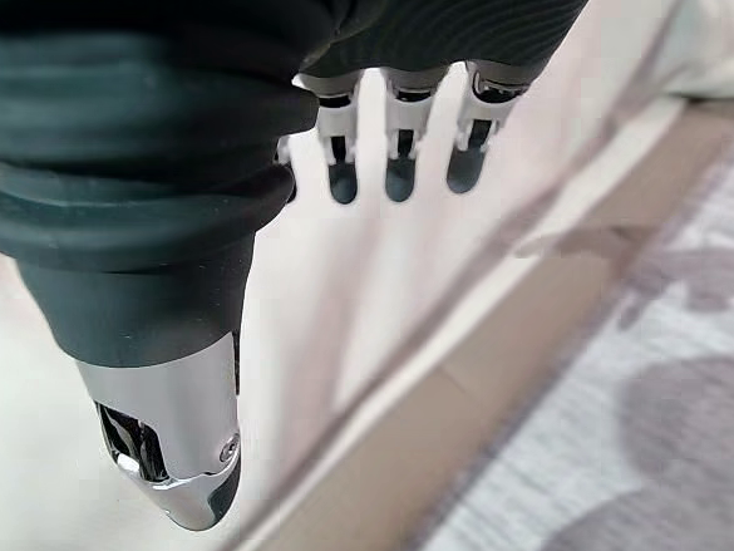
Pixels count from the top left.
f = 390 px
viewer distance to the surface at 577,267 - 41.2 cm
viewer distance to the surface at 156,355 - 6.1 cm
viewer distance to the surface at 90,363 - 6.0 cm
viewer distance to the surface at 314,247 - 24.8 cm
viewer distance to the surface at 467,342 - 36.2 cm
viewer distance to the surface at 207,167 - 5.1 cm
